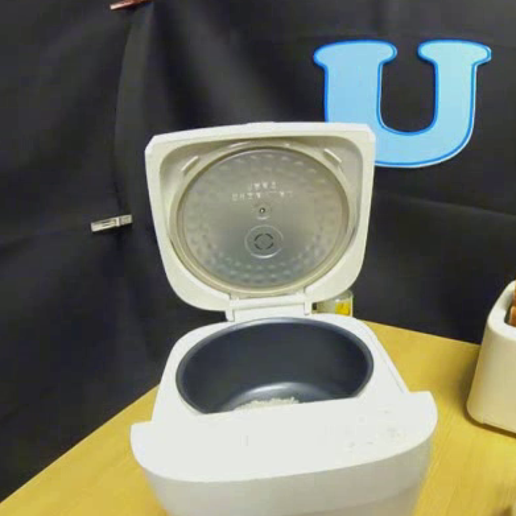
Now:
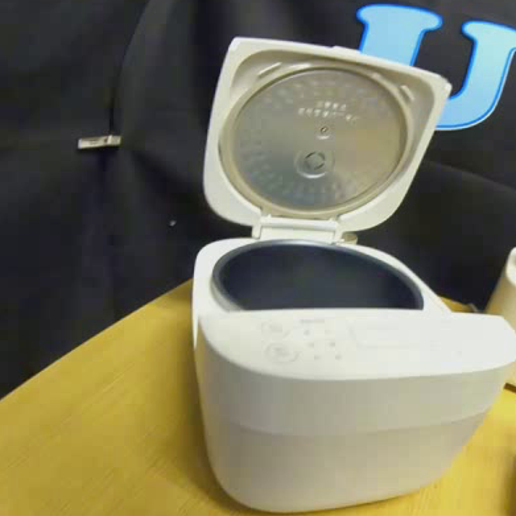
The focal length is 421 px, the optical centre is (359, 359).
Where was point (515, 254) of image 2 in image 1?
[505, 293]
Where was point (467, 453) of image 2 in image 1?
[451, 511]
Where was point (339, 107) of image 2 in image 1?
[270, 185]
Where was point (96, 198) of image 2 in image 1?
[120, 276]
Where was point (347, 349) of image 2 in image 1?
[240, 450]
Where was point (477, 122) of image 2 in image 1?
[456, 151]
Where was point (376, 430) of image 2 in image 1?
[287, 515]
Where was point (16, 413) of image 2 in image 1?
[51, 483]
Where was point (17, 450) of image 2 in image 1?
[51, 514]
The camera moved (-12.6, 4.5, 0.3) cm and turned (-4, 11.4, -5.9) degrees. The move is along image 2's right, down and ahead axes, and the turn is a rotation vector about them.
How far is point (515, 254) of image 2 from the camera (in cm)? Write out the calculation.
Match in image 1: (505, 293)
Lens distortion: too large to triangulate
Depth ≈ 60.1 cm
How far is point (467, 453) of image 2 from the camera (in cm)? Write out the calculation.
Match in image 1: (451, 511)
Lens distortion: too large to triangulate
Depth ≈ 44.7 cm
